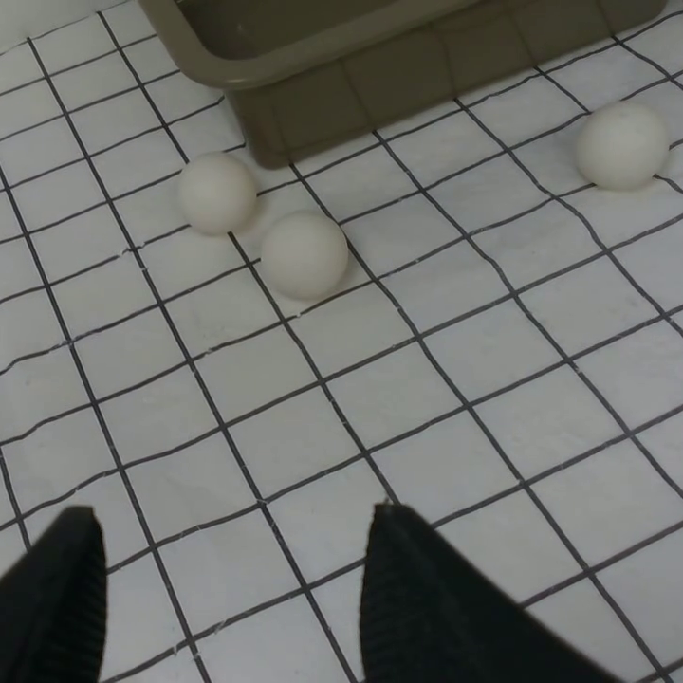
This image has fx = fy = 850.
A grasp on the table tennis ball located at column 216, row 186 requires a jaw opening of about 0.038 m.
The distance from the camera to the table tennis ball located at column 216, row 186 comes out to 0.417 m.
